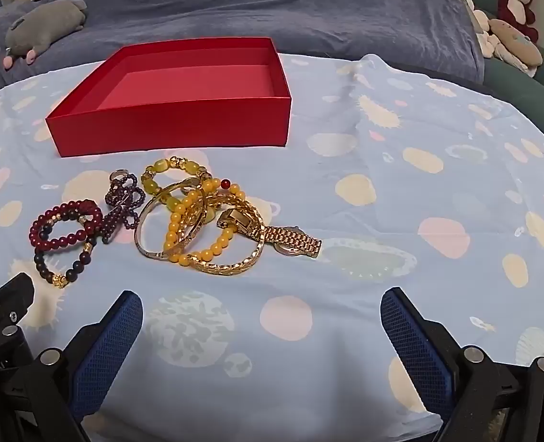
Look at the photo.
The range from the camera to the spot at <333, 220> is 21 centimeters.
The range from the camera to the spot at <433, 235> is 21 centimeters.
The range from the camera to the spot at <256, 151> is 27 centimeters.
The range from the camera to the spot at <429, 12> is 97 centimeters.
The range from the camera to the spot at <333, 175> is 25 centimeters.
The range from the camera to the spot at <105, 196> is 21 centimeters.
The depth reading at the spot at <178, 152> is 26 centimeters.
